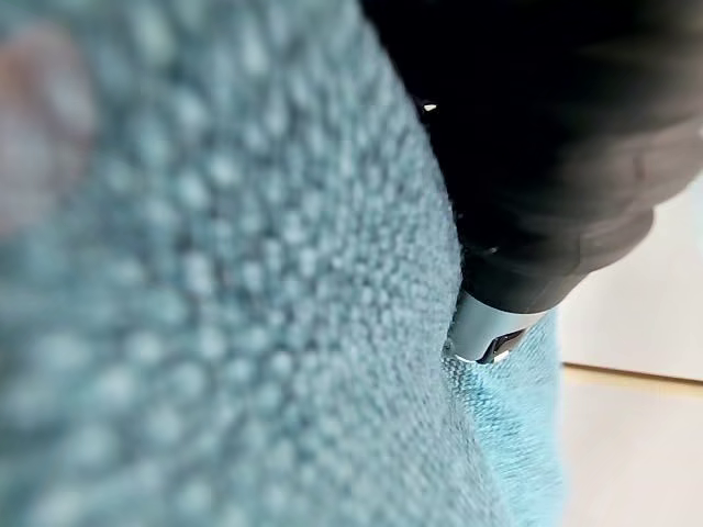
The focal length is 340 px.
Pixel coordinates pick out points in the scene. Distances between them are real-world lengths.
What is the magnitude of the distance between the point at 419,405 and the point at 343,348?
0.024 meters

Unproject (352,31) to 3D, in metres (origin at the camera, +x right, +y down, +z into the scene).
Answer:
(-0.001, -0.031, 0.042)

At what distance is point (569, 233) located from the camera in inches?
2.63

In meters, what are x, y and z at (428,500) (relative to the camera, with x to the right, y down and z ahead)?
(0.013, 0.040, 0.063)

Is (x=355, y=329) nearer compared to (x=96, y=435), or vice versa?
(x=96, y=435)

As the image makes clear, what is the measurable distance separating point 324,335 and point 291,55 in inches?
1.33

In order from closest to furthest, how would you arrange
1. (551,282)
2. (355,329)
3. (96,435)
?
(96,435) → (355,329) → (551,282)

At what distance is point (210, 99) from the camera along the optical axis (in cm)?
3.4

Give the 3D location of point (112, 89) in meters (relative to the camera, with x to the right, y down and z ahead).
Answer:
(-0.022, -0.018, 0.031)

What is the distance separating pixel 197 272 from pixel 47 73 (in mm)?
21

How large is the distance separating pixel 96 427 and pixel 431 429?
5.6 centimetres

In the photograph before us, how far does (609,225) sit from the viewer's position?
6.6 centimetres

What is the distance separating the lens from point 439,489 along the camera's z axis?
0.066m

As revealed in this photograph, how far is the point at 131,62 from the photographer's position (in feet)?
0.103

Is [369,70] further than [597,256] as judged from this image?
No

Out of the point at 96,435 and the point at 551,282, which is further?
the point at 551,282

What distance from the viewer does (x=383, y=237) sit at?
0.055 metres

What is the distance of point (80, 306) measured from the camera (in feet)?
0.103

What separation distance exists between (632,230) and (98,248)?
88mm

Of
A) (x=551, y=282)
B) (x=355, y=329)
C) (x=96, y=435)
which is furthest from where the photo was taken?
(x=551, y=282)

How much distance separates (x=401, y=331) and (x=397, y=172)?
2.7cm

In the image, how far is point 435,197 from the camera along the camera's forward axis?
0.064 meters

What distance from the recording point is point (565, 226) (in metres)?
0.065
